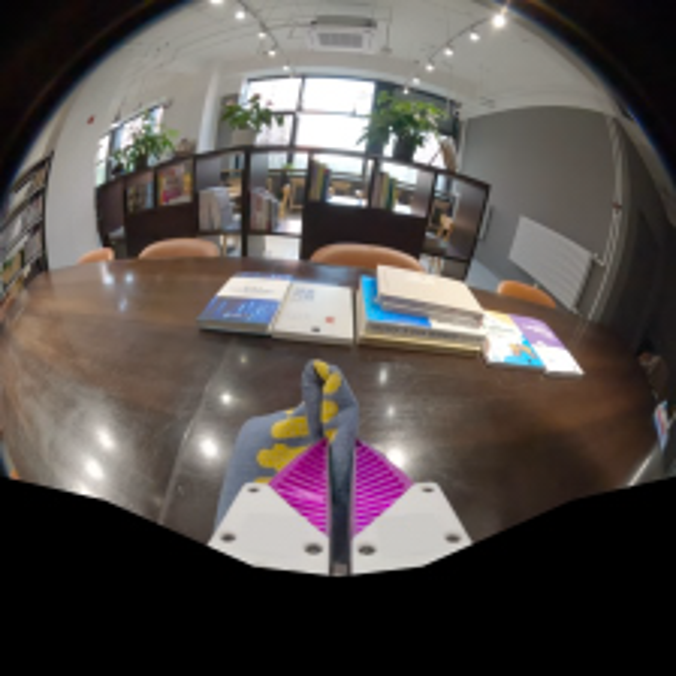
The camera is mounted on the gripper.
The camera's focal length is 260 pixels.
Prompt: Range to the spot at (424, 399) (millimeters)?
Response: 393 millimeters

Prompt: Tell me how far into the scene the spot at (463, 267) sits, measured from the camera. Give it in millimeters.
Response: 1676 millimeters

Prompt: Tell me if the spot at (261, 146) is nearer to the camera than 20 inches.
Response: no

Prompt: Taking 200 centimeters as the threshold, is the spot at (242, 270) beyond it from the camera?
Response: no

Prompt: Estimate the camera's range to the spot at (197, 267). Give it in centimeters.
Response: 71.6 centimeters

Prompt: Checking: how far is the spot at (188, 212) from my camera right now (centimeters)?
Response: 142.0 centimeters

